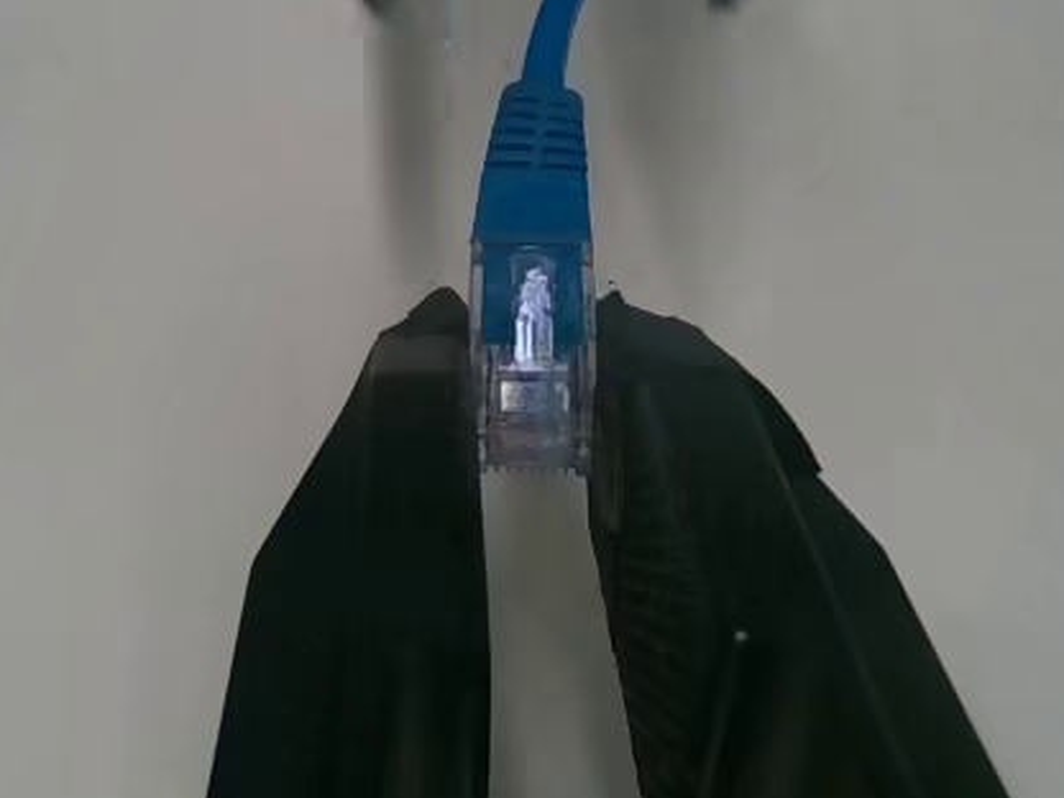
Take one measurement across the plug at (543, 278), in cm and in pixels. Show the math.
Real size: about 1.1 cm
Opposite edges: (471, 278), (592, 278)
Size in pixels = 592 - 471 = 121 px
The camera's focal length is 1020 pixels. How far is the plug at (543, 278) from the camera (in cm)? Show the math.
Depth = focal length * real size / size in pixels = 1020 * 1.1 / 121 = 9.3 cm
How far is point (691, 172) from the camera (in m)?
0.178
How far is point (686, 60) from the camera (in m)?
0.193
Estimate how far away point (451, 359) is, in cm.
8.3
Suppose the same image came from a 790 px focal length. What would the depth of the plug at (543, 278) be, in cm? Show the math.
Depth = focal length * real size / size in pixels = 790 * 1.1 / 121 = 7.2 cm
